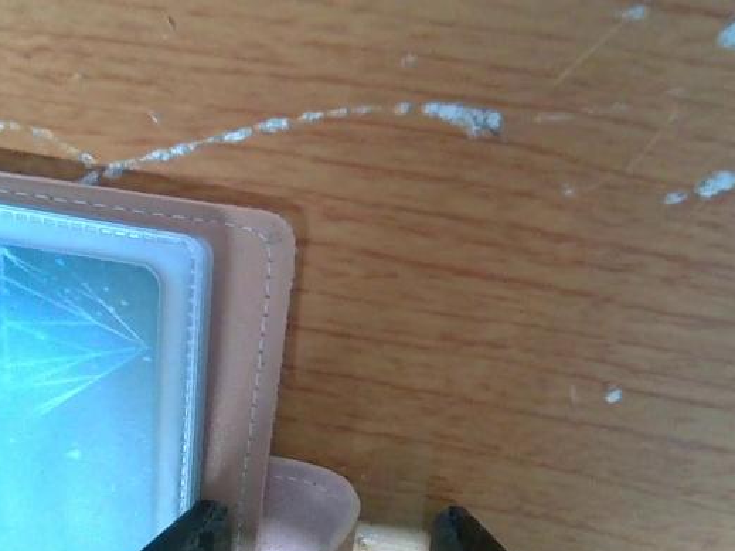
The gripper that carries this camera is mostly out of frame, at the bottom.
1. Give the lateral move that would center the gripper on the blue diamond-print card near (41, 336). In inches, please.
1.8 inches left, roughly.
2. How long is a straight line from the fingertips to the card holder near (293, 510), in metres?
About 0.008 metres straight-line.
